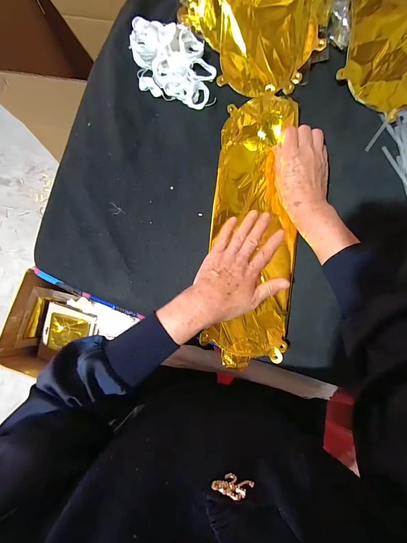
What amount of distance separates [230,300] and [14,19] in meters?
0.963

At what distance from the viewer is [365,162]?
424 mm

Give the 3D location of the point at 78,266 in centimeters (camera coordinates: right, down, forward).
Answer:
(-18.6, -0.7, 38.7)

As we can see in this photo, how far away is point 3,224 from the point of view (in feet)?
3.612

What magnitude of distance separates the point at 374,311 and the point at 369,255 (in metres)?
0.085

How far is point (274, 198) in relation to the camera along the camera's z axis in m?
0.414

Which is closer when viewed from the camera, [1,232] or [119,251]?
[119,251]

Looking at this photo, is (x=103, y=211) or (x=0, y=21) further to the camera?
(x=0, y=21)

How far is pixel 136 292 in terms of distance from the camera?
0.385 m

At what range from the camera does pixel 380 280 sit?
0.305m

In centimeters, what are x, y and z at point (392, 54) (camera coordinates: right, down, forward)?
(29.9, -34.2, 40.9)

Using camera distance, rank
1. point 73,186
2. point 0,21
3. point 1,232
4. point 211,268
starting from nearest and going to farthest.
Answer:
point 211,268 < point 73,186 < point 0,21 < point 1,232

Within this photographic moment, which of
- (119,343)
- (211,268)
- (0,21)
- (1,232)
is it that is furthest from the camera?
(1,232)

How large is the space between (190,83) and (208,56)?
5.6 centimetres

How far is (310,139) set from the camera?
1.232 feet

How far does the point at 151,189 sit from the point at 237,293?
8.35 inches

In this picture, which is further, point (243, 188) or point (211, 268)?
point (243, 188)

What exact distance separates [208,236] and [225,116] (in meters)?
0.201

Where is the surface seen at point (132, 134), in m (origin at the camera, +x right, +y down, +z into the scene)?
(-0.115, -0.220, 0.416)

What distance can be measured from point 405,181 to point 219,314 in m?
0.373

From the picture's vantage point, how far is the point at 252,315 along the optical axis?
377mm

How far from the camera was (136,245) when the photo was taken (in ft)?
1.297

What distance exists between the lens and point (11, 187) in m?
1.126
